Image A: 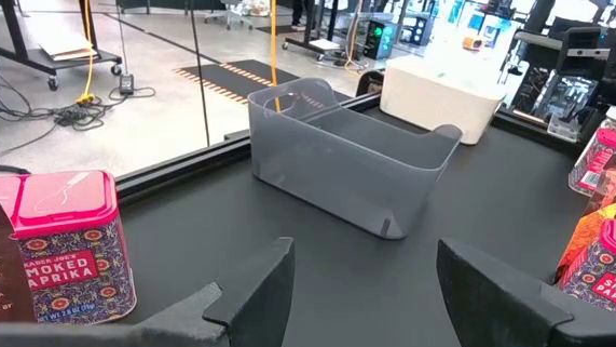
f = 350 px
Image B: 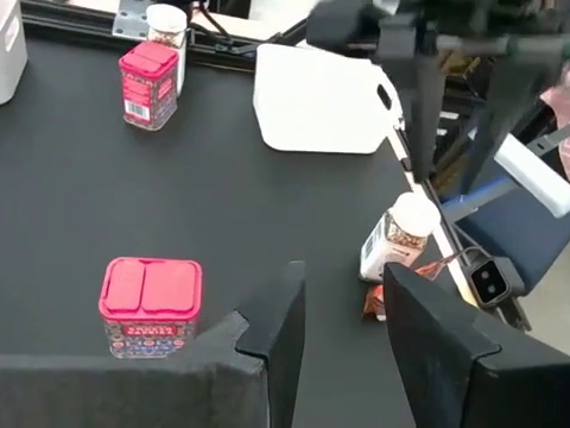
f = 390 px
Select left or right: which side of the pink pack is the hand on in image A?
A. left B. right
B
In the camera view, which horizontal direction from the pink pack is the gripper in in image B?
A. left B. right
B
